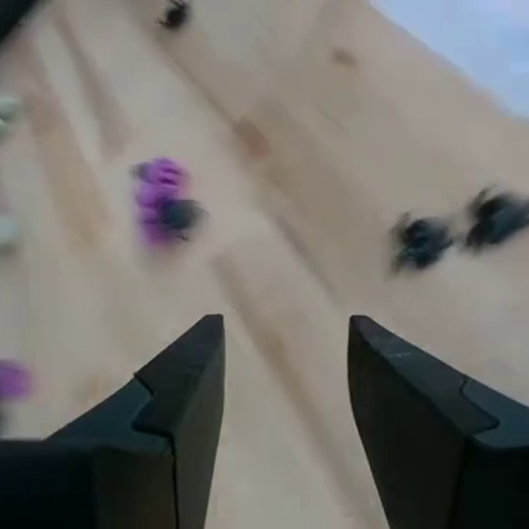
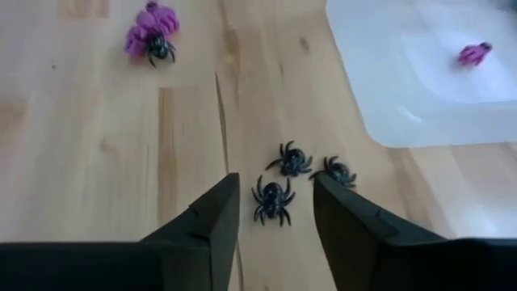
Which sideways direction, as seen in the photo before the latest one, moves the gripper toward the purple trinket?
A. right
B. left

B. left

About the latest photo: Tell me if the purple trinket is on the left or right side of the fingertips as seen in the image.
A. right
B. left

A. right

